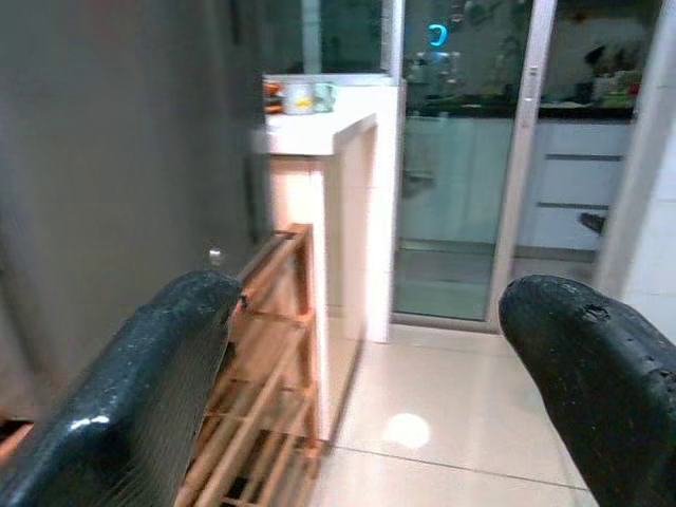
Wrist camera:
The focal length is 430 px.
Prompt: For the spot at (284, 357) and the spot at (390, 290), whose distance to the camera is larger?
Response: spot at (390, 290)

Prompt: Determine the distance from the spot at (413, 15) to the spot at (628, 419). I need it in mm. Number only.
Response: 1312

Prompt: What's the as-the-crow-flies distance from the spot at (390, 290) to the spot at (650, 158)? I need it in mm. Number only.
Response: 781

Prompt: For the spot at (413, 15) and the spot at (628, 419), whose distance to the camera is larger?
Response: spot at (413, 15)

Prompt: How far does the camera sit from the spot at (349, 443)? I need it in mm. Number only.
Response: 1049

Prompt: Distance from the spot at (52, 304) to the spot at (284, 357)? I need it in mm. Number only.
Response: 485

